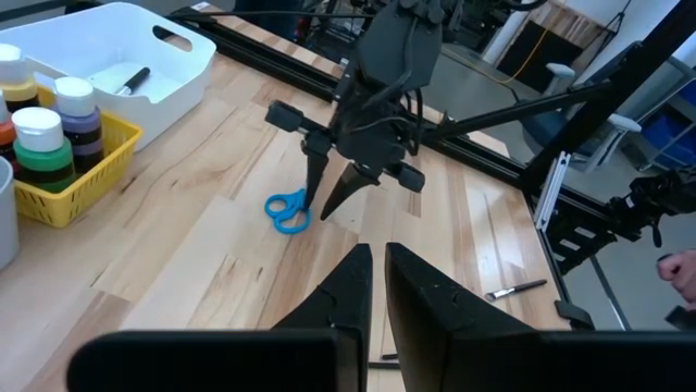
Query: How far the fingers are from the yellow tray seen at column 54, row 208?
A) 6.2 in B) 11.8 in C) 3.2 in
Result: B) 11.8 in
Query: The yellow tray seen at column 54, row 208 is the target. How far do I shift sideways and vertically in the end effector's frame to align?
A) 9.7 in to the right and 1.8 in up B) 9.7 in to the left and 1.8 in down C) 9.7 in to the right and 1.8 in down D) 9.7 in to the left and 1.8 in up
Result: B) 9.7 in to the left and 1.8 in down
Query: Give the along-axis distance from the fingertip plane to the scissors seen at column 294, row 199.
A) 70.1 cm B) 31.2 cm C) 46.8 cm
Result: B) 31.2 cm
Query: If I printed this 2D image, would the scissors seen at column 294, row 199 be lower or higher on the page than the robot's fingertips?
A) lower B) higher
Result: B) higher
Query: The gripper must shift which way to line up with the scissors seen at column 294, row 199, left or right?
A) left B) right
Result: A) left
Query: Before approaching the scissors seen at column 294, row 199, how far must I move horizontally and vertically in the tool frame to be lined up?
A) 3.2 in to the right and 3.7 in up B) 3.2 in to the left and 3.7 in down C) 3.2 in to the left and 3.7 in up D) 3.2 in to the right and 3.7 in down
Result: B) 3.2 in to the left and 3.7 in down
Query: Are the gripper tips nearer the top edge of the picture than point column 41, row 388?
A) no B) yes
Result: B) yes
